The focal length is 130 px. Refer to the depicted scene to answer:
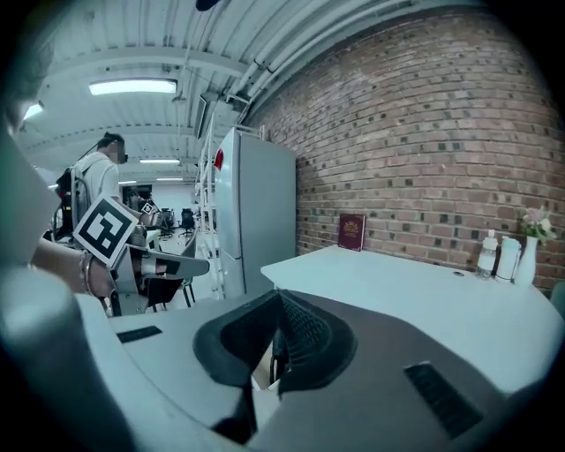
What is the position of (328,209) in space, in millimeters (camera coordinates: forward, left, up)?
(929, -334, 113)

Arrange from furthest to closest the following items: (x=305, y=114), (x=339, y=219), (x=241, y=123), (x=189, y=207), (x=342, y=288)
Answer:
1. (x=189, y=207)
2. (x=241, y=123)
3. (x=305, y=114)
4. (x=339, y=219)
5. (x=342, y=288)

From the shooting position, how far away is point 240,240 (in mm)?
832

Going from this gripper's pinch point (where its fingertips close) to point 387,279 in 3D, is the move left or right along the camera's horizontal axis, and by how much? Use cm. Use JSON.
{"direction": "right", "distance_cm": 40.6}

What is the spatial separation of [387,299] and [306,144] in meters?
1.152

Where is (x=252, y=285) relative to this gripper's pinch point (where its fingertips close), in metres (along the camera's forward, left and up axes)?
(0.805, 0.213, -0.385)

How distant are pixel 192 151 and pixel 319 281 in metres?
4.767

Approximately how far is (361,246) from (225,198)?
0.925 meters

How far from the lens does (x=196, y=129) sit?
1.997 m

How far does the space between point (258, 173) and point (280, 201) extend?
0.265 m

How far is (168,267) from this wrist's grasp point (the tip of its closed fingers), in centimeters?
14.3

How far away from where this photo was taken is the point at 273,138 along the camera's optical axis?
53.78 inches

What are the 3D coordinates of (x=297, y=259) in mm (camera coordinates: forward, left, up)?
(658, -74, -174)

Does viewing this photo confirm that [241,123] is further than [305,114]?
Yes

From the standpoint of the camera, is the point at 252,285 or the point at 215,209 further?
the point at 215,209

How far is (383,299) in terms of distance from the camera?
1.030 feet

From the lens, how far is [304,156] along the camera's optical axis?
1.054 meters

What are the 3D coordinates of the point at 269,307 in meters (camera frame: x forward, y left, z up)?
(0.092, 0.010, -0.063)

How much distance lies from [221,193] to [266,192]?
13.80 inches

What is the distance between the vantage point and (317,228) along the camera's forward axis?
1027mm

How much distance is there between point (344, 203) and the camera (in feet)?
2.710

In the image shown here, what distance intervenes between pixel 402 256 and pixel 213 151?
2.311 metres

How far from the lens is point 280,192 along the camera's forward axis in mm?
987

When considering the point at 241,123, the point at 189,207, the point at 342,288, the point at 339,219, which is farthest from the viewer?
the point at 189,207

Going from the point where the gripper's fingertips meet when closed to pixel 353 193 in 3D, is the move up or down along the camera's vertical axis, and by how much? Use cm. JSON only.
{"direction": "up", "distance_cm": 25.1}

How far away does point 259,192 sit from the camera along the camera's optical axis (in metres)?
0.876
